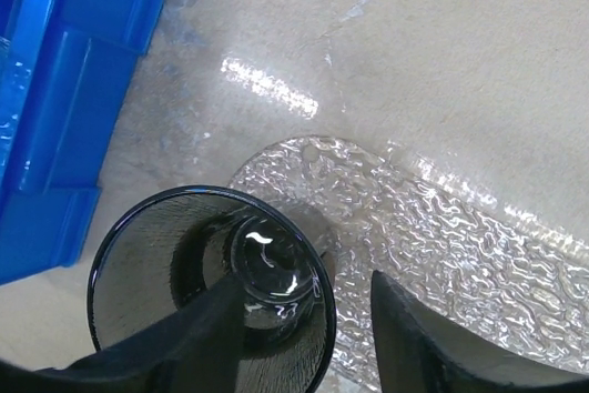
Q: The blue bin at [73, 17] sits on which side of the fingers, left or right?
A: Left.
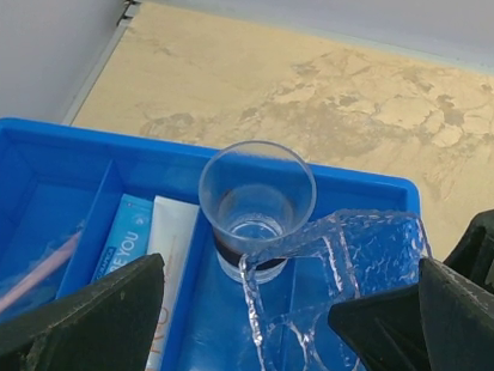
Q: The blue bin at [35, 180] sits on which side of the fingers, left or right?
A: Left.
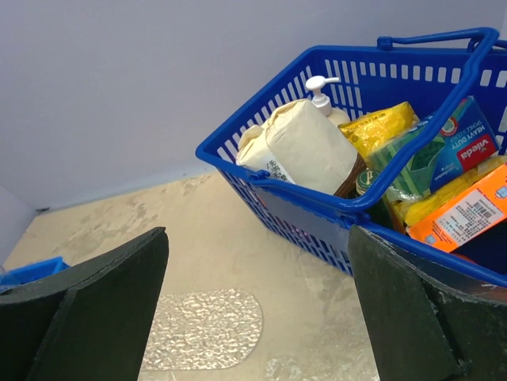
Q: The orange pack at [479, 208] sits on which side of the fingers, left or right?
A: Right.
